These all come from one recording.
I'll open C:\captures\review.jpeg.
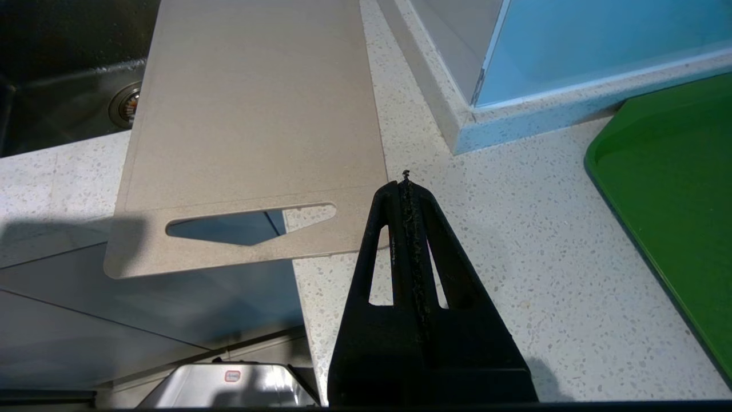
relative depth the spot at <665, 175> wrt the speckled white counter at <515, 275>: 4.5cm.
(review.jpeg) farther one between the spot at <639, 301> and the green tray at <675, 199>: The green tray at <675, 199>.
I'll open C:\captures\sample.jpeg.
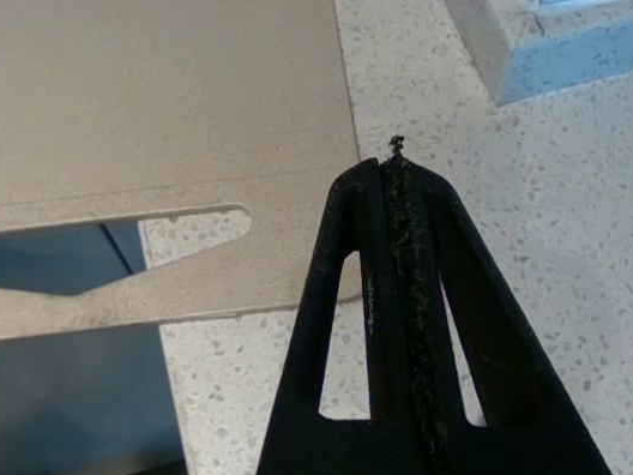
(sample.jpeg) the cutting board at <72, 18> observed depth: 33.9cm.
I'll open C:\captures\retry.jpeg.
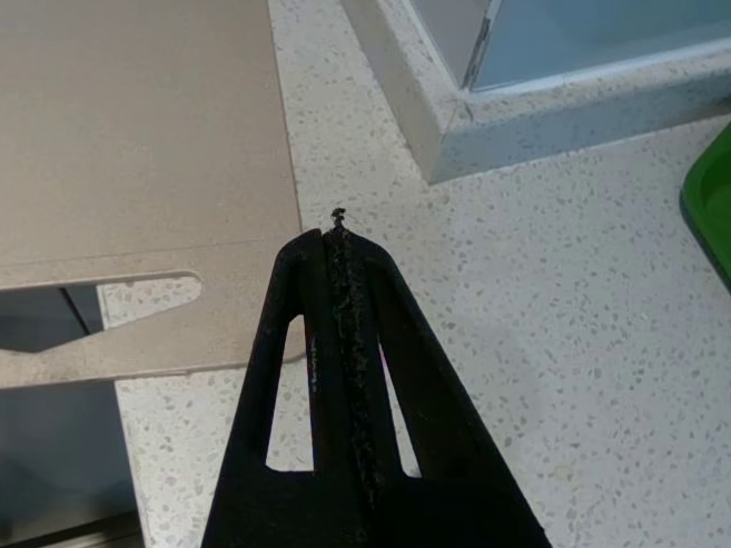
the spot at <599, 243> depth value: 34.8cm.
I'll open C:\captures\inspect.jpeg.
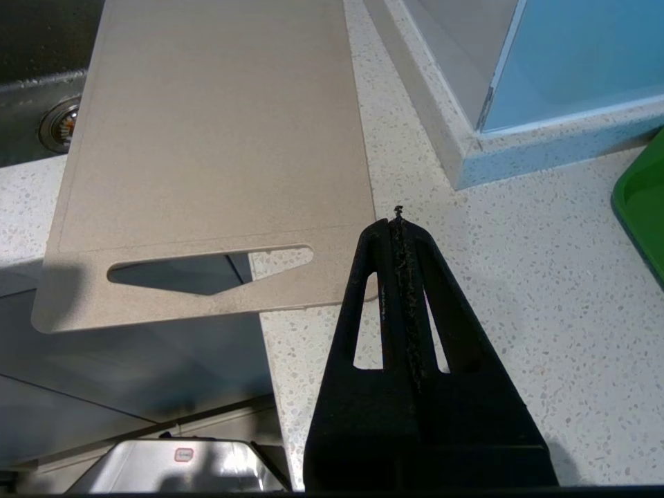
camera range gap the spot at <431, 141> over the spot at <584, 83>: 6.4cm.
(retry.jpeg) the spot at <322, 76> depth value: 37.3cm.
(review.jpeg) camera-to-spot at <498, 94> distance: 31.1cm.
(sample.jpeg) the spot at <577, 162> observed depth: 32.7cm.
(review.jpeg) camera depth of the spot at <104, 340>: 57.9cm.
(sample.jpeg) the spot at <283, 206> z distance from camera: 30.5cm.
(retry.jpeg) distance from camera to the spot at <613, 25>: 32.3cm.
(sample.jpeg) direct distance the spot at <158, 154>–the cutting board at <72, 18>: 8.1cm.
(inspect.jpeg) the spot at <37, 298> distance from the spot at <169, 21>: 26.8cm.
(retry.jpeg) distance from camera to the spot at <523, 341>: 32.0cm.
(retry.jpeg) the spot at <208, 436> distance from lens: 28.2cm.
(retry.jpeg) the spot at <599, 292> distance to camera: 33.6cm.
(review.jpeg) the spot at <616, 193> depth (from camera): 32.3cm.
